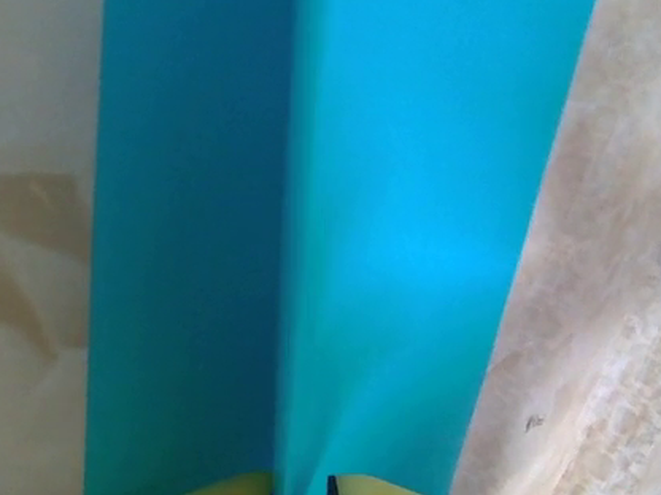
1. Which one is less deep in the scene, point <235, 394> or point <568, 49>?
It looks like point <235, 394> is nearer.
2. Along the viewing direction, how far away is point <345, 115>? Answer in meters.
About 0.087 m from the camera.
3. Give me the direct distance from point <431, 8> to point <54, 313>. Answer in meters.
I'd say 0.067 m.
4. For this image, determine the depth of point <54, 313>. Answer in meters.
Around 0.064 m.
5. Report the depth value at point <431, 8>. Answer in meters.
Approximately 0.093 m.
